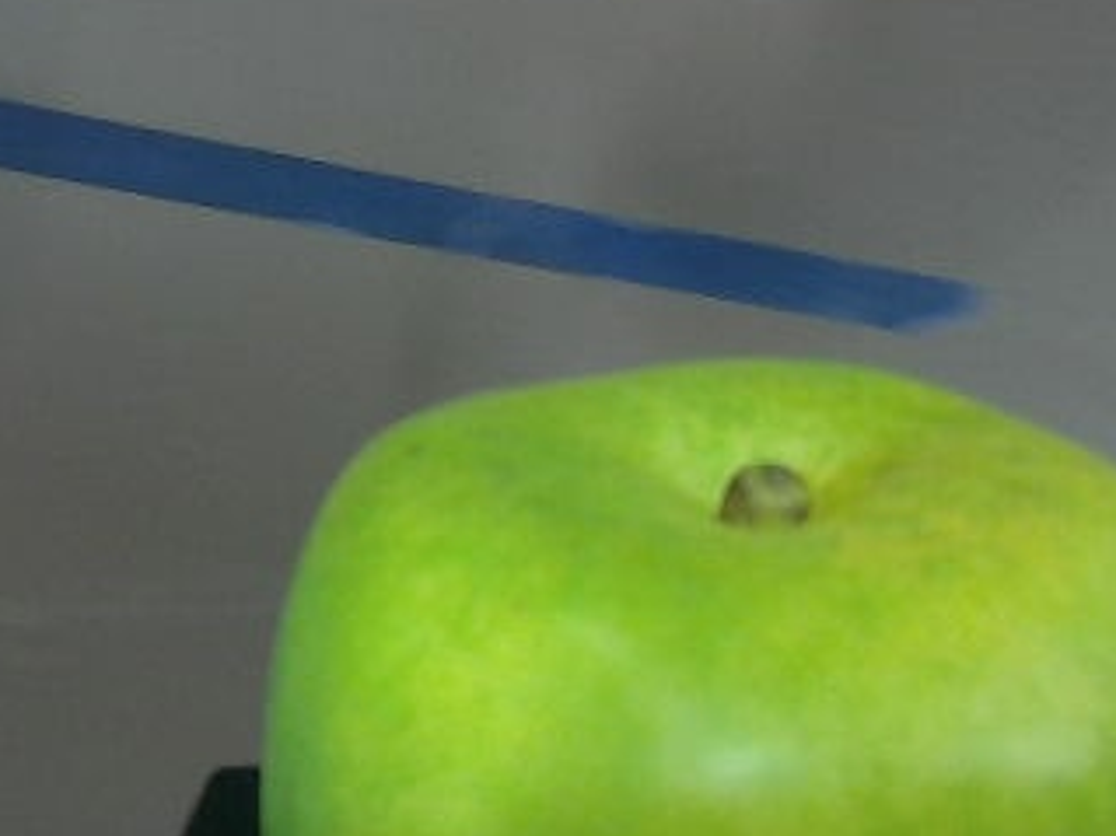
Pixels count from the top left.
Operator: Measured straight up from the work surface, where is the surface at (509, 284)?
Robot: 0.0 cm
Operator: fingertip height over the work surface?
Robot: 10.3 cm
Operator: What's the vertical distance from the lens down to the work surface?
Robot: 24.5 cm
